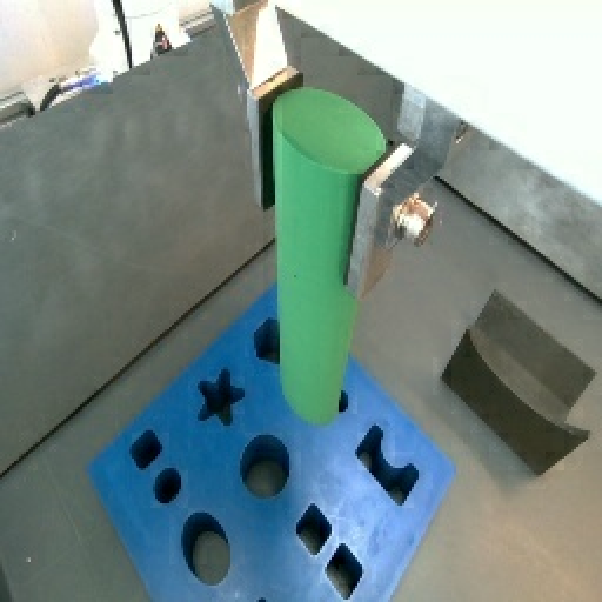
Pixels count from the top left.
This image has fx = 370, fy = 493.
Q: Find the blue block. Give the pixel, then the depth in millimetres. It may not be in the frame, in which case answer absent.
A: (168, 459), 314 millimeters
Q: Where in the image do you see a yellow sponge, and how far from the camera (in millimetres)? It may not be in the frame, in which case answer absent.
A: absent
